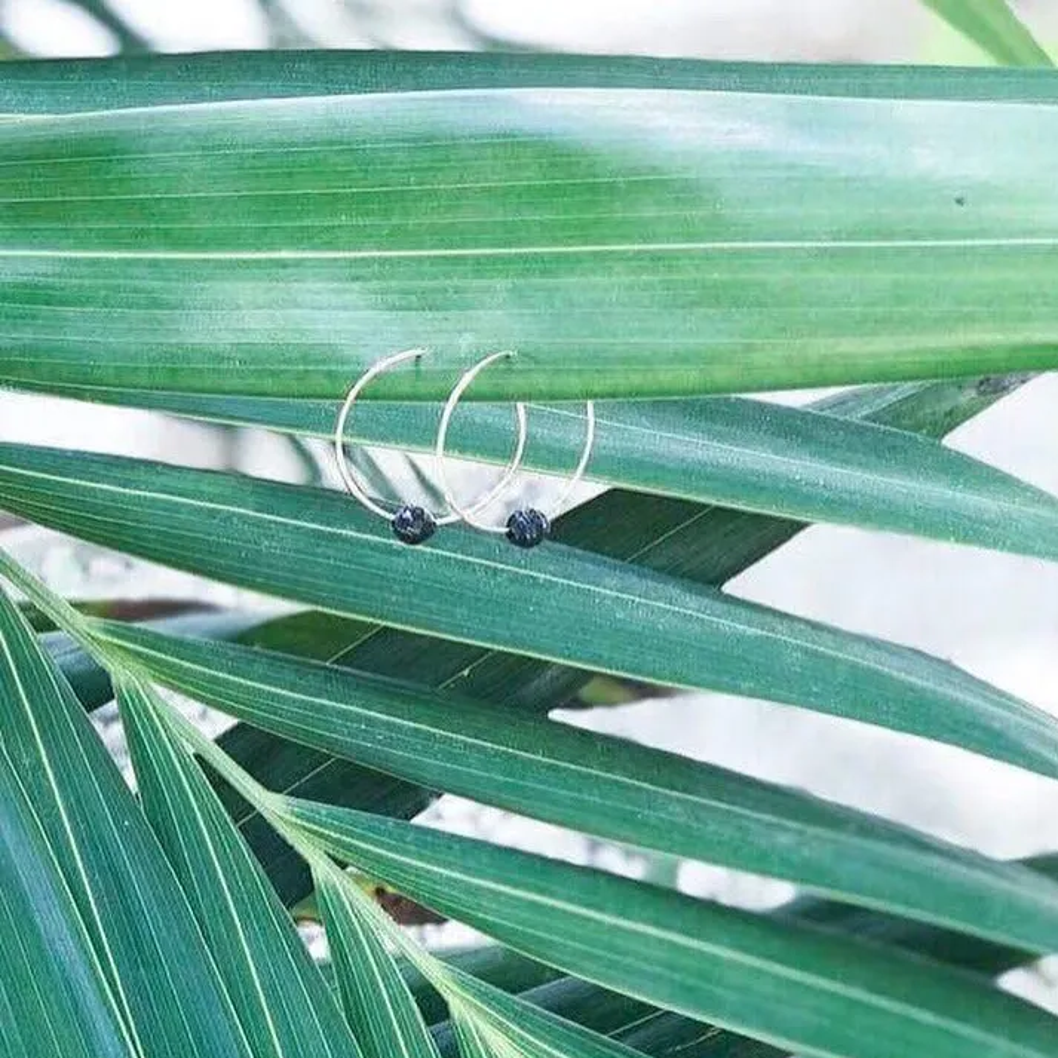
the hoop earring at 407,512 width (real) (mm) = 31
